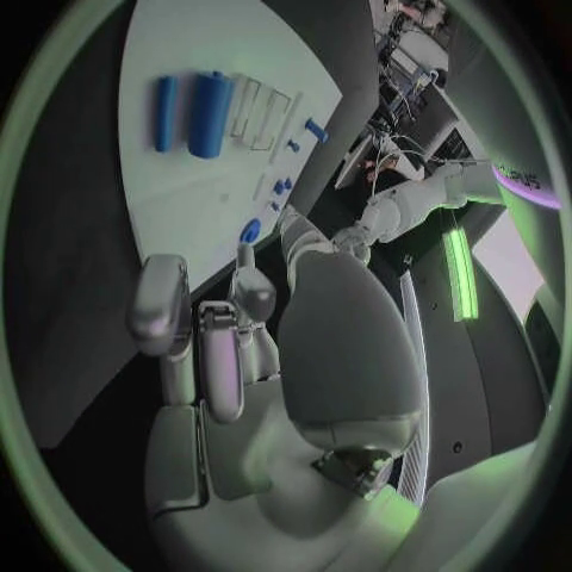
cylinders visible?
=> Yes.
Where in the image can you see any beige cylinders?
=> No beige cylinders visible.
